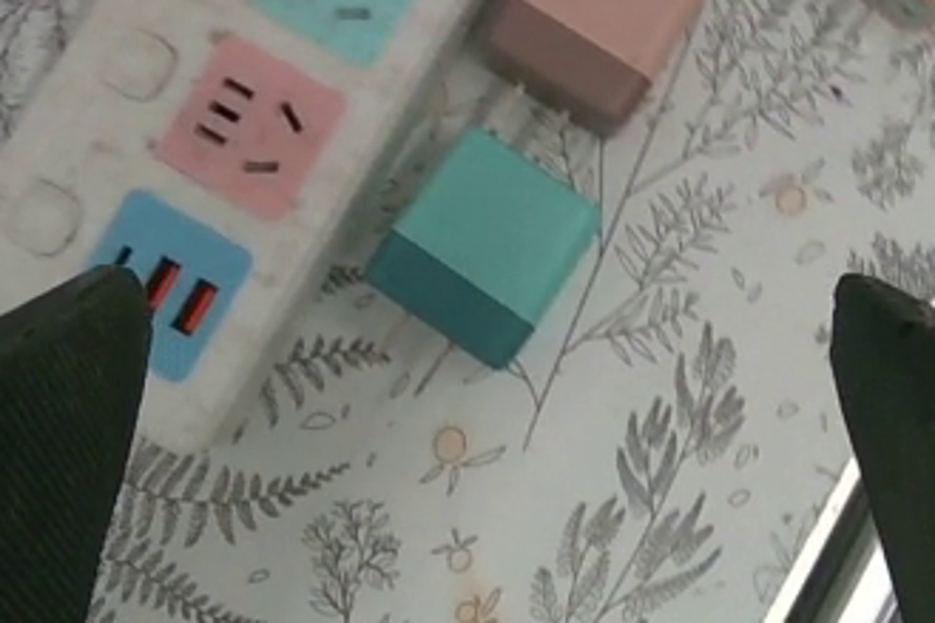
Query: To close the horizontal gap between the power strip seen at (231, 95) and the gripper by moving only the gripper, should it be shifted left or right?
Result: left
Query: Rotate the picture 90 degrees anticlockwise: which edge, top or bottom, is the power strip now closer to?
Result: bottom
